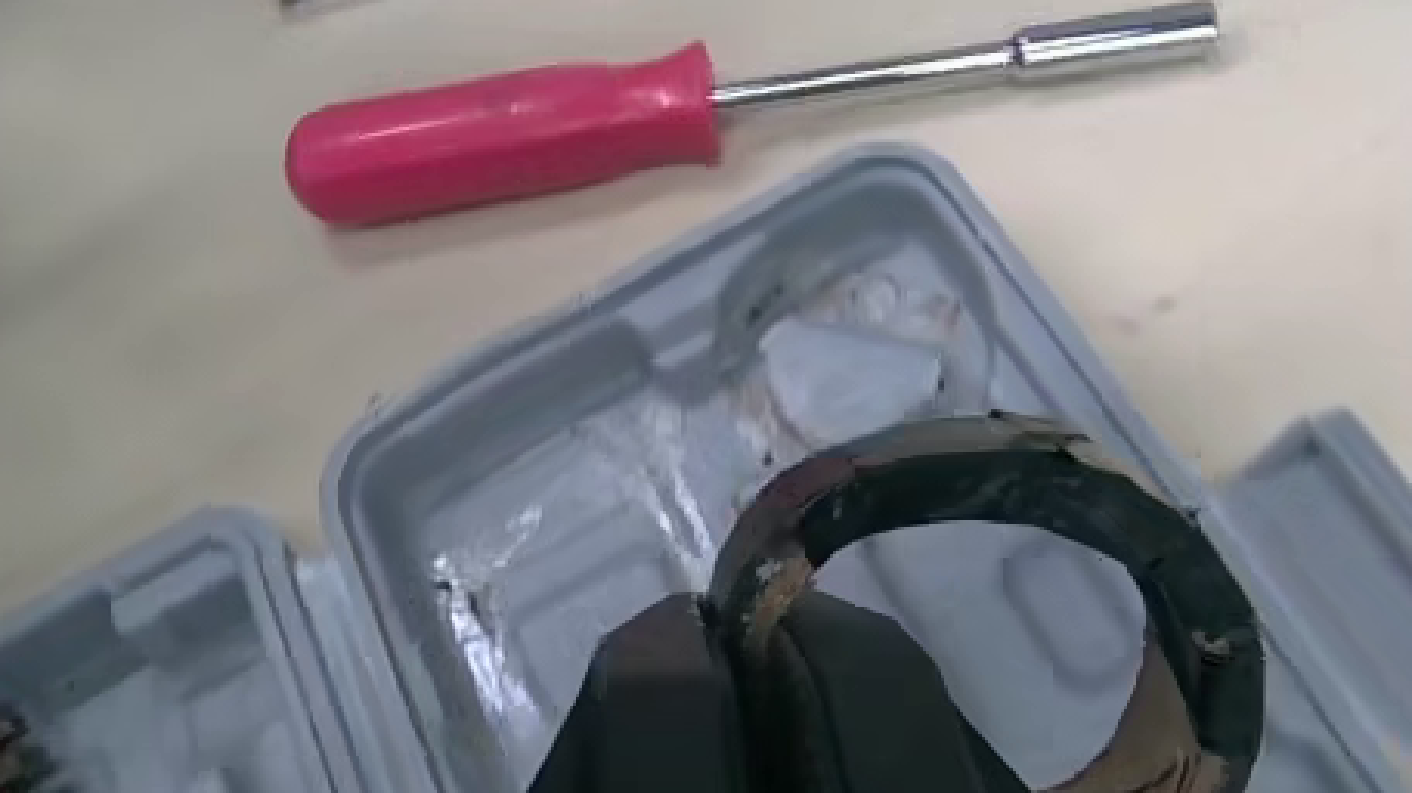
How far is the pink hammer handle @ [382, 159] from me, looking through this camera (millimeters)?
244 millimeters.
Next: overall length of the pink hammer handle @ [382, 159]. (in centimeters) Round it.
9 centimeters.
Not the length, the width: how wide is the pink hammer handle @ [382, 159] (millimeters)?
23 millimeters.
